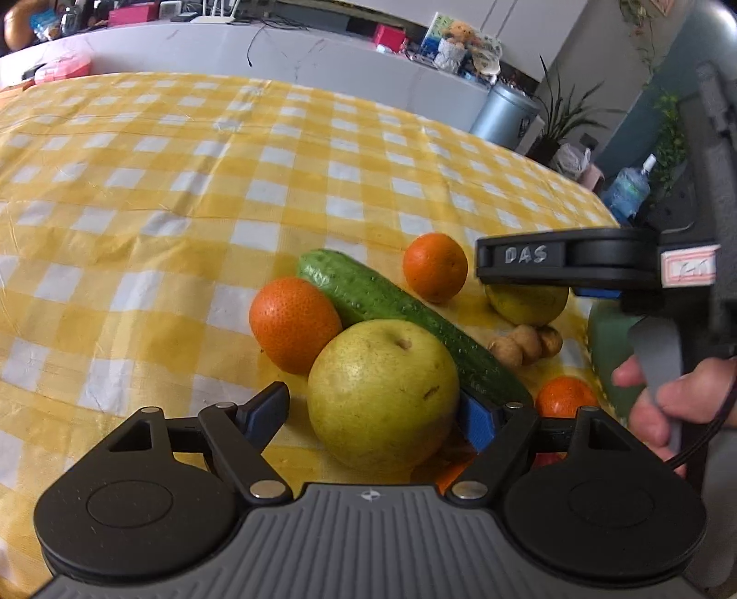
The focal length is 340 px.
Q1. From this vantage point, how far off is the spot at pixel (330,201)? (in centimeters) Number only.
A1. 25.7

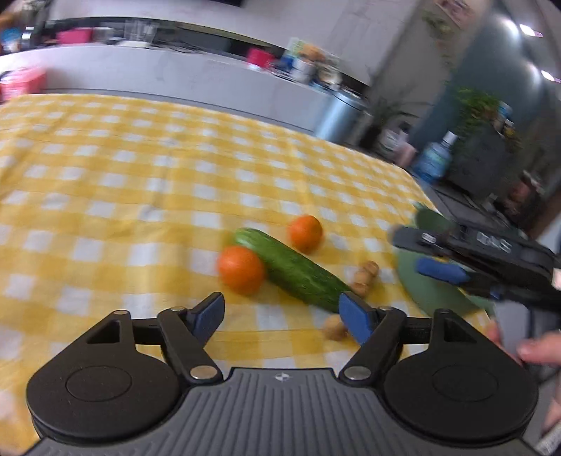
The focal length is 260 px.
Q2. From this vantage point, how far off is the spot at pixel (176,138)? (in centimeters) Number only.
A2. 37.6

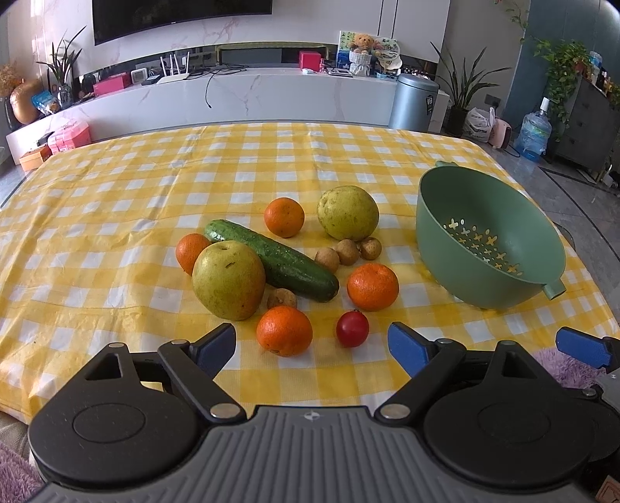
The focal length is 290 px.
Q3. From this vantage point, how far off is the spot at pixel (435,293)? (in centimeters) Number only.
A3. 28.4

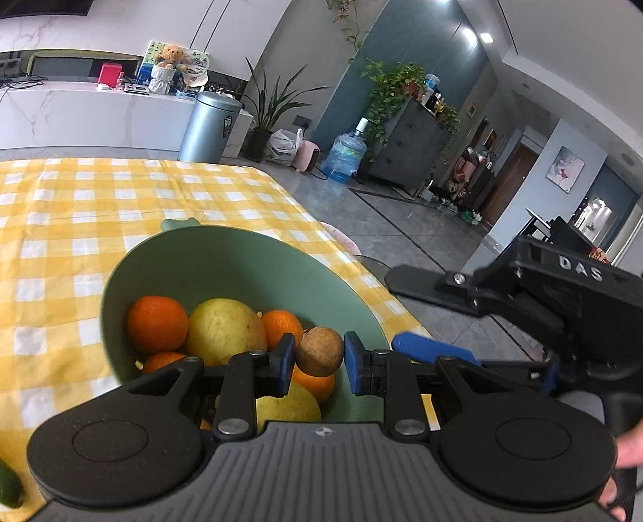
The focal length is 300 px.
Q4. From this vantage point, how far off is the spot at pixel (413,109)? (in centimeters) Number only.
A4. 240.8

